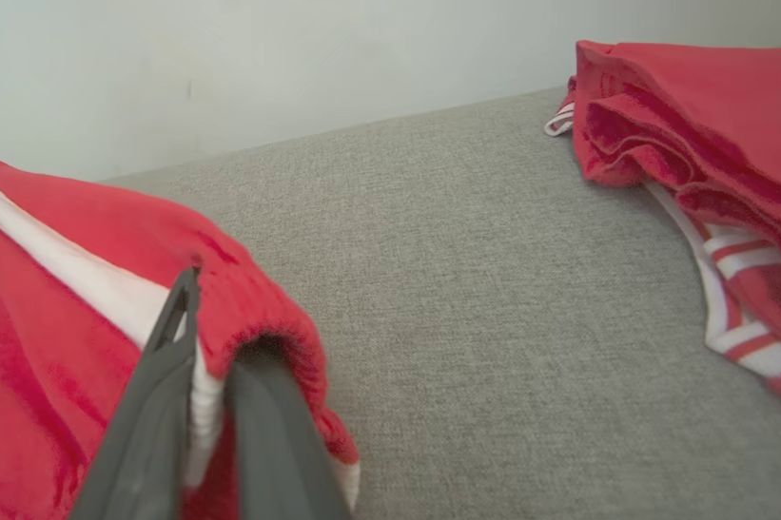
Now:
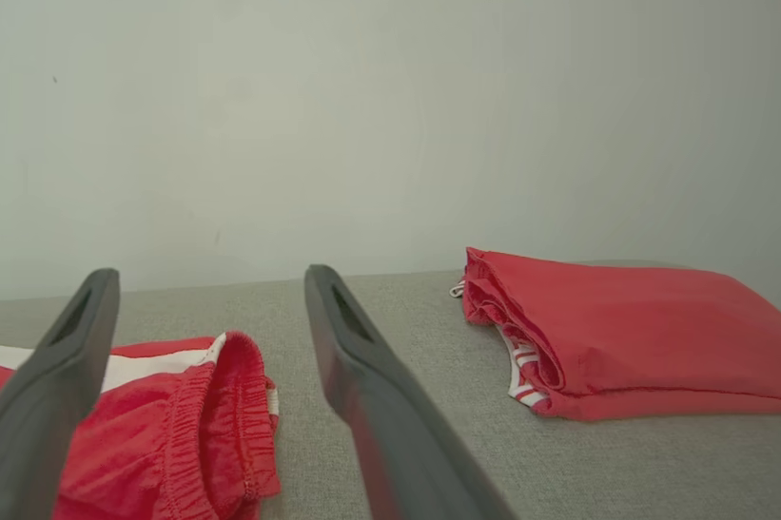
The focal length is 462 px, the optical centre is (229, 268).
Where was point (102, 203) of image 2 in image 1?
[26, 71]
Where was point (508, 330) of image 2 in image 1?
[692, 197]
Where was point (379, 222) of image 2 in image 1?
[415, 35]
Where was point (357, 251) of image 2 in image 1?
[385, 86]
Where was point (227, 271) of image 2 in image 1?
[209, 141]
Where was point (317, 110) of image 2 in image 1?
out of view
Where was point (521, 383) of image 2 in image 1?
[736, 320]
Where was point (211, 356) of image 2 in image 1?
moved
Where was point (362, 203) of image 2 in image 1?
[389, 8]
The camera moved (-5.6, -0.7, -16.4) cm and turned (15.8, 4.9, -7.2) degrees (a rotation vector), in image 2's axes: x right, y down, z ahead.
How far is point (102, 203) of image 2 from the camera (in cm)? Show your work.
Match in image 1: (26, 71)
Lens distortion: small
Without the rotation = (26, 71) rotated by (-15.8, -4.9, 7.2) degrees = (14, 180)
Parallax in x = 14 - 102 = -88 px
Pixels from centre = 14 - 229 = -215 px
Depth = (focal length * move right - pixels from centre * move ahead) / parallax = (462 * (-5.6) - (-215) * (-16.4)) / (-88) = (-2587.2 - 3526) / (-88) = -6113.2 / (-88) = 69.5 cm
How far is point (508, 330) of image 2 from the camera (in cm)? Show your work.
Match in image 1: (692, 197)
Lens distortion: too large to triangulate
Depth by eye ~ 32.3 cm
